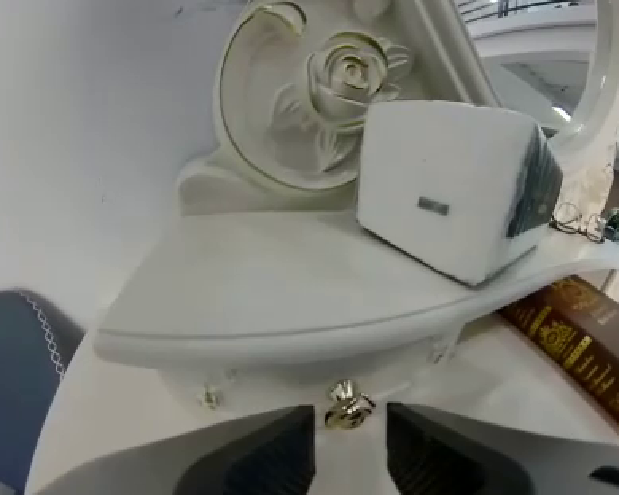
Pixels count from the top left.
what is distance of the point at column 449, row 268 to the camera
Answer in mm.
It's about 96 mm away.
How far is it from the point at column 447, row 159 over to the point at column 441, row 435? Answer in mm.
The distance is about 102 mm.
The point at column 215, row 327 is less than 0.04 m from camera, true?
No
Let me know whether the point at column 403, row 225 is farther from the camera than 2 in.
Yes
